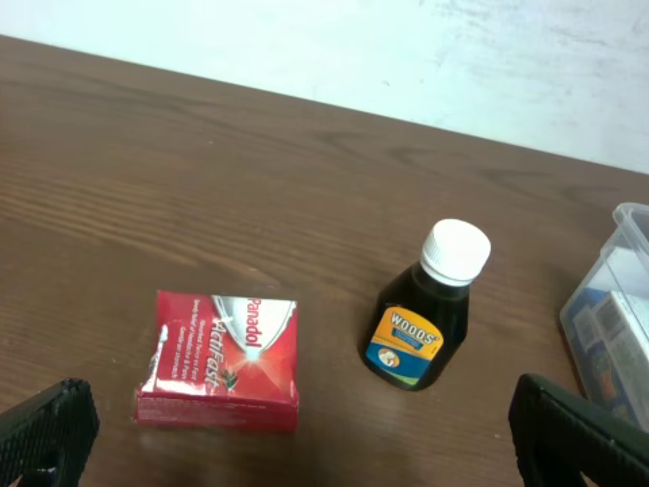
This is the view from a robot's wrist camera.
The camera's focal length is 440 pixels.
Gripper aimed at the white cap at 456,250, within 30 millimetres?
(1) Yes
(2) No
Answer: 2
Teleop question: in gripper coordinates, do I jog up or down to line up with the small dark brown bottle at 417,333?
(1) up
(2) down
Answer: 2
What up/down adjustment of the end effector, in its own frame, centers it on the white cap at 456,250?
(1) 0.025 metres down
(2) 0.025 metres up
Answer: 1
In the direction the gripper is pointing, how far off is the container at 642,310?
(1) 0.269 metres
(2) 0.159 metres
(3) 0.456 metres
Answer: 2
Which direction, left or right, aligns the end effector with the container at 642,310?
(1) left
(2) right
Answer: 2
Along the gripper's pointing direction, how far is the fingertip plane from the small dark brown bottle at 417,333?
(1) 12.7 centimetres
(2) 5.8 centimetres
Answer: 1
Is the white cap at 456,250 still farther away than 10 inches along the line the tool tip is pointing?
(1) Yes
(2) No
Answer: 2
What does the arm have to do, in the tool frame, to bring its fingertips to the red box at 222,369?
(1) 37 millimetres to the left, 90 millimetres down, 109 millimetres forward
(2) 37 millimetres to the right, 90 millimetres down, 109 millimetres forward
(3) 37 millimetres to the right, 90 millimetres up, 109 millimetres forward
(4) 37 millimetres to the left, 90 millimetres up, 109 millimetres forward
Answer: 1
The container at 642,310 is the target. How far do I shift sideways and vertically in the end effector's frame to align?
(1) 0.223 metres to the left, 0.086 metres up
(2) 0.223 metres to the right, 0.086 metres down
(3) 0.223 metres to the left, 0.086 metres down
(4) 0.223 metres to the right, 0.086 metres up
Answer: 2
